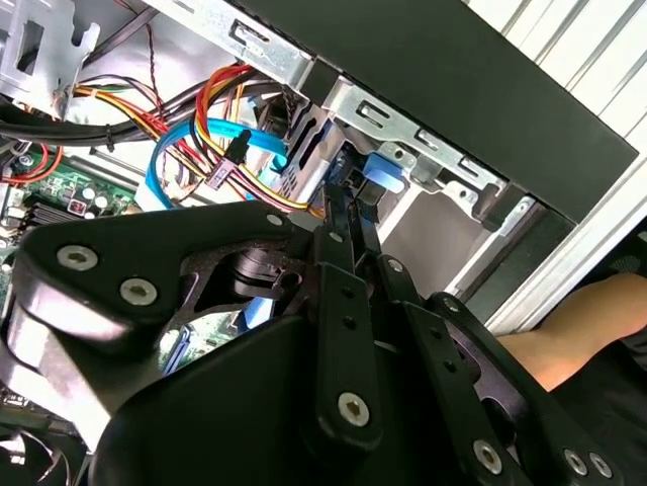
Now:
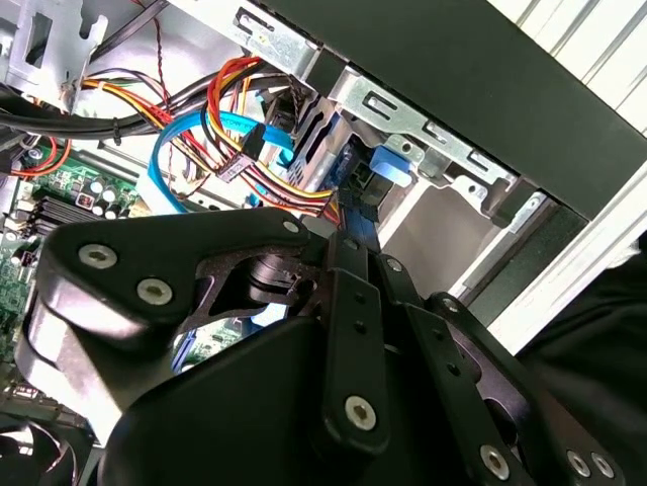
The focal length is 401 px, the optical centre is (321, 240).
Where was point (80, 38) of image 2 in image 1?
[72, 46]
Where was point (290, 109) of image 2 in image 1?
[283, 115]
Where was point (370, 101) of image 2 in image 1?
[363, 110]
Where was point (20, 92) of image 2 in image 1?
[11, 99]
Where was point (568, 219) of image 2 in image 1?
[556, 222]
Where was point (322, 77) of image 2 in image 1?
[316, 86]
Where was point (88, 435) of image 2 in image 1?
[80, 443]
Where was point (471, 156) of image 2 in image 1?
[462, 162]
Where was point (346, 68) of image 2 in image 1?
[339, 77]
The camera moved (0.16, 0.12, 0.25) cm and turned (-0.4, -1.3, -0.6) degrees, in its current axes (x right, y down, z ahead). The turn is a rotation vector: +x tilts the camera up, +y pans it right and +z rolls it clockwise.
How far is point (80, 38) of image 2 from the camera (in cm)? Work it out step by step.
Match in image 1: (72, 46)
Lens distortion: small
Without the rotation = (72, 46) rotated by (0.4, 1.3, 0.6) degrees = (86, 43)
Shift in x = 86 - 80 = 6 px, too small to triangulate
Depth: about 20.8 cm
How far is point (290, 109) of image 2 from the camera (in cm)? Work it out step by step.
Match in image 1: (283, 115)
Lens distortion: small
Without the rotation = (283, 115) rotated by (0.4, 1.3, 0.6) degrees = (293, 112)
Shift in x = 293 - 290 = 3 px, too small to triangulate
Depth: about 26.2 cm
